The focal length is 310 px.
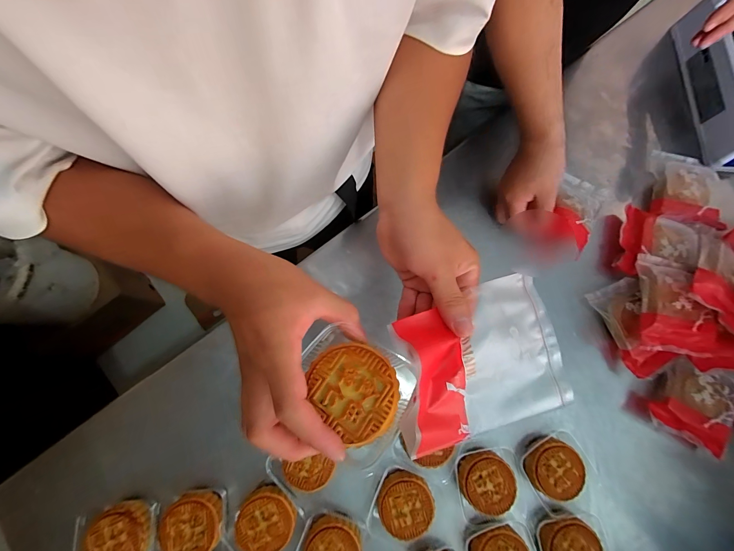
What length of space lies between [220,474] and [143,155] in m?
0.40

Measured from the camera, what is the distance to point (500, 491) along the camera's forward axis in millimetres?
378

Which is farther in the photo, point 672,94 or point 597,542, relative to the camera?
point 672,94

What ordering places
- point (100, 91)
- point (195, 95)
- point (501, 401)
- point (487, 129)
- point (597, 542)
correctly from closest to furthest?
point (100, 91) < point (195, 95) < point (501, 401) < point (597, 542) < point (487, 129)

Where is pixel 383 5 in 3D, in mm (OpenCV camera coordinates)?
(11, -177, 203)

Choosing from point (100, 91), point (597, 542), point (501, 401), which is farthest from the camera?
point (597, 542)

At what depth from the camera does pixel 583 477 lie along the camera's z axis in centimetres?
38.7

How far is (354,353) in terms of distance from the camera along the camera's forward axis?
221 mm

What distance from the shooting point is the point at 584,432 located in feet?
1.38

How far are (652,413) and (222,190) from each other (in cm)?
58.3

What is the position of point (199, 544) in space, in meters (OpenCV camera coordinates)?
(-0.192, 0.308, 0.356)

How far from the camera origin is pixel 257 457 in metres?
0.41

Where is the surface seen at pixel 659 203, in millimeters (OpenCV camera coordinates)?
(434, -106, 461)

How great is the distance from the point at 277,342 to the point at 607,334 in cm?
47.9

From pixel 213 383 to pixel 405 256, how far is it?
361 mm

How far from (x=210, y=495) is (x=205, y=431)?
79mm

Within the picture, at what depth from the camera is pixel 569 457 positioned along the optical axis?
1.285 feet

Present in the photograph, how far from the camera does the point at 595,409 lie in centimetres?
43.0

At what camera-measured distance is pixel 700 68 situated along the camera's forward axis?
1.648 ft

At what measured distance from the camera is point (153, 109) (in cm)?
18.2

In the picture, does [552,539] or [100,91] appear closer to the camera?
[100,91]

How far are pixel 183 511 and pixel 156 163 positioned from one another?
1.278ft
